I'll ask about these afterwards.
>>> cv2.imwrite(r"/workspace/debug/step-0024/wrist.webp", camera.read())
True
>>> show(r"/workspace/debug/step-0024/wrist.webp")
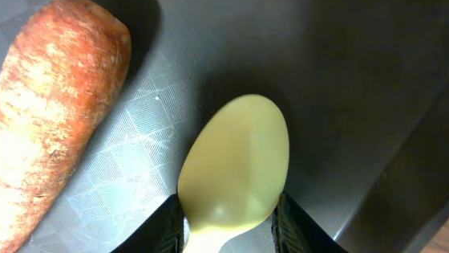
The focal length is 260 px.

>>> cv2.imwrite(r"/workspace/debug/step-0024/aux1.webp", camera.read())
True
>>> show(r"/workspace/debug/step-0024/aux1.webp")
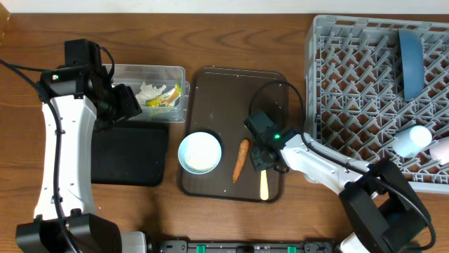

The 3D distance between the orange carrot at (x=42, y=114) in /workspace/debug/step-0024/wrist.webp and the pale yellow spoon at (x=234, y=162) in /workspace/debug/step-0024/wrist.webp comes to 5.3 cm.
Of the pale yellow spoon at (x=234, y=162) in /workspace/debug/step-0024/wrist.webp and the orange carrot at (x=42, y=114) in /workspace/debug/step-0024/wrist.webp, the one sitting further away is the pale yellow spoon.
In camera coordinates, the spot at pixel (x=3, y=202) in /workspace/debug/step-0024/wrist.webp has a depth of 7.3 cm.
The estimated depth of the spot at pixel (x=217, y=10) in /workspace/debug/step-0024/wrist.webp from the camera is 7.6 cm.
